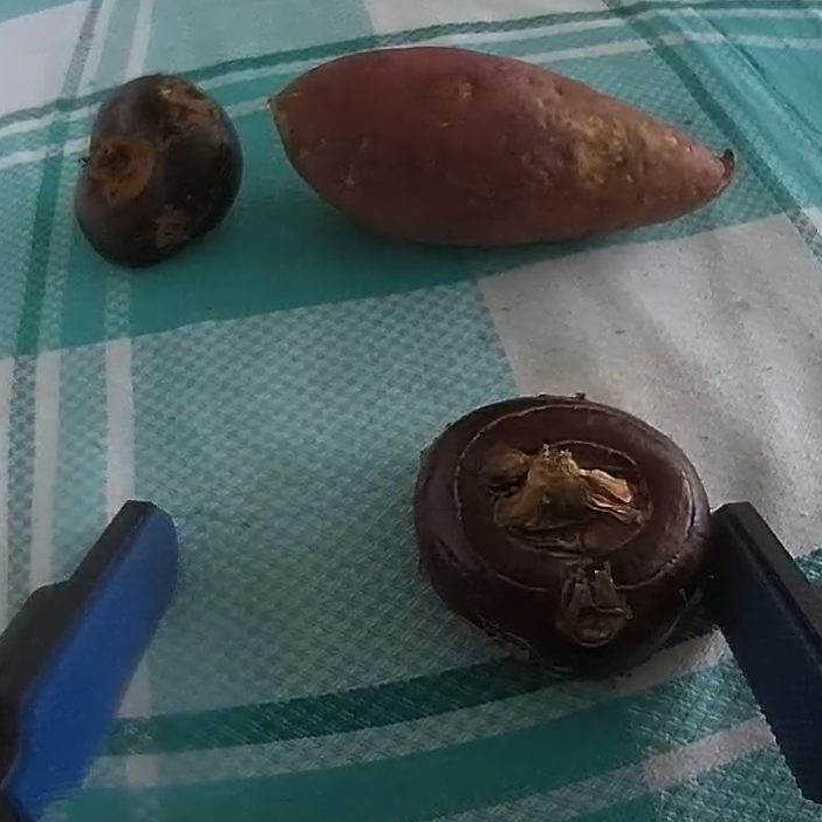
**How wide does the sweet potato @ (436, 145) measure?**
3.7 cm

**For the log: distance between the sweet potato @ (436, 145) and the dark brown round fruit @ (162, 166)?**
5.7 cm

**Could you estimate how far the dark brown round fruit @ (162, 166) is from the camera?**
14.0 cm

